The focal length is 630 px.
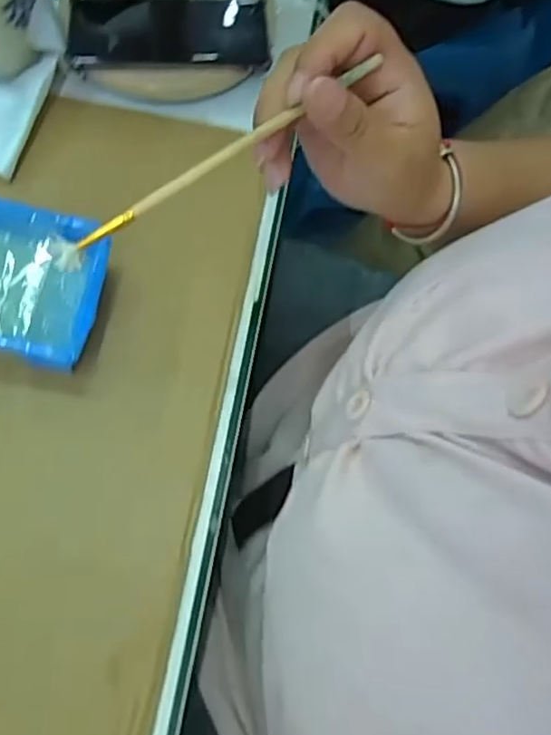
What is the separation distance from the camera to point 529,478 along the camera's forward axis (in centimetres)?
22.3

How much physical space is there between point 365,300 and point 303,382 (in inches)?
3.44

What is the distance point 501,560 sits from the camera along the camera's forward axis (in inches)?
8.50

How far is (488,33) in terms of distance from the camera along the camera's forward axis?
2.961ft

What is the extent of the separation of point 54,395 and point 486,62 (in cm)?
87.0

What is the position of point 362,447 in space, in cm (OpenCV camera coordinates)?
(3.0, 2.8, 28.0)

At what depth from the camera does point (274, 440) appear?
19.62 inches

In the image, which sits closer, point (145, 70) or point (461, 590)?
point (461, 590)

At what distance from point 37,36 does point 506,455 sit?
1.450 feet

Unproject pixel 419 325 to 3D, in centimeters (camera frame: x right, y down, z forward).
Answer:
(5.6, -2.3, 28.7)

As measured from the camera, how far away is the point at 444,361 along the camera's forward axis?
0.886 ft

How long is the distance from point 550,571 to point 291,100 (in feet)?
0.62

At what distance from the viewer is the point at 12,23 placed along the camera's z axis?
16.06 inches

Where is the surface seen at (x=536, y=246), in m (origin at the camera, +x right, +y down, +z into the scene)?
(0.100, -0.054, 0.277)

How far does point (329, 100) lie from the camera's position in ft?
0.83

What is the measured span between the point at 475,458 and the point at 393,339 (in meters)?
0.07

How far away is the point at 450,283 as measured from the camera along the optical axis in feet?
0.94

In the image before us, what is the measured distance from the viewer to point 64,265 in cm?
26.7

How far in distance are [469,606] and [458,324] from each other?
0.11 metres
